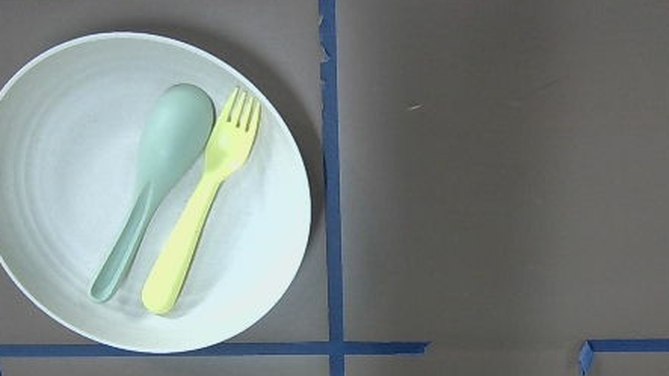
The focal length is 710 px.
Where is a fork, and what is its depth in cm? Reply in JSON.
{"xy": [201, 206], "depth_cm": 43.1}
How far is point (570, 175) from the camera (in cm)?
43.6
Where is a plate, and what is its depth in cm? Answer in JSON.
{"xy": [47, 186], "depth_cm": 43.4}
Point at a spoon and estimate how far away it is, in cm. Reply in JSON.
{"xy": [151, 180], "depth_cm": 42.0}
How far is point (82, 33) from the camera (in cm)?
41.0
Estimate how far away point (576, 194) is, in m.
0.440
